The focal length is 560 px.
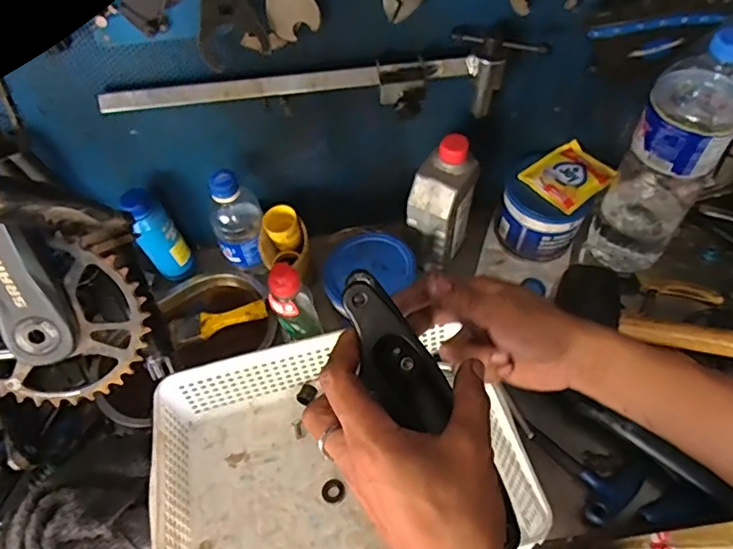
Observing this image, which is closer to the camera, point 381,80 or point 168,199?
point 381,80

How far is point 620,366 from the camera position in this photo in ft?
1.316

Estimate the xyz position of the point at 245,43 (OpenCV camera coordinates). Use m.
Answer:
(-0.113, -0.216, 0.523)

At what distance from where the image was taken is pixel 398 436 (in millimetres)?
291

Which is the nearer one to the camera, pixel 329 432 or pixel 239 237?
pixel 329 432

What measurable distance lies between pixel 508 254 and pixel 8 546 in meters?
0.615

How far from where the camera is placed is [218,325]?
675 mm

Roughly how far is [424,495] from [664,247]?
58.8 cm

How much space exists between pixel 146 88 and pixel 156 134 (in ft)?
0.207

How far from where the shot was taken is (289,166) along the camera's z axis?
678 millimetres

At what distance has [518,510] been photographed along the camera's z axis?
0.525 meters

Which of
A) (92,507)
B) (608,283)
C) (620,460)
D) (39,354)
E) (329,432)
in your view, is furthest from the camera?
(608,283)

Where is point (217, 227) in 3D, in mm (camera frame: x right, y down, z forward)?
(-173, -55, 652)

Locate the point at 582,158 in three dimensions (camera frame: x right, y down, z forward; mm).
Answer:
(268, -144, 695)

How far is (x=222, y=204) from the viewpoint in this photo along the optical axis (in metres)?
0.625

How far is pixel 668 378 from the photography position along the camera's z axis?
390 mm

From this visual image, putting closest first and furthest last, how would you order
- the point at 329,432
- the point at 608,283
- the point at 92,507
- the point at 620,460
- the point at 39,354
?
the point at 329,432 < the point at 39,354 < the point at 92,507 < the point at 620,460 < the point at 608,283

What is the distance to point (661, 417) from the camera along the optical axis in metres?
0.401

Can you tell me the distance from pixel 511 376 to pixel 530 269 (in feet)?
0.986

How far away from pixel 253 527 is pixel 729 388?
431 millimetres

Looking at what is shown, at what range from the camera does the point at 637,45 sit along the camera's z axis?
561 mm

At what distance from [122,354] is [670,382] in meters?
0.400

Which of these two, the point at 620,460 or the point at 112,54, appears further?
the point at 620,460
